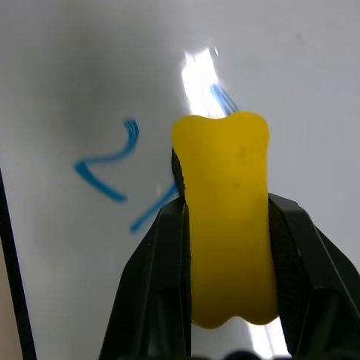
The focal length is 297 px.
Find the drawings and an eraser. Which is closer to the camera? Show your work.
Drawings: at (100, 182), depth ≈ 12.3 cm
Eraser: at (226, 226), depth ≈ 8.4 cm
Compare the depths: 8.4 < 12.3
Closer: eraser
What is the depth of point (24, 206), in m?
0.117
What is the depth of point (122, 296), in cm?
6.1
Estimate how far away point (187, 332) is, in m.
0.067
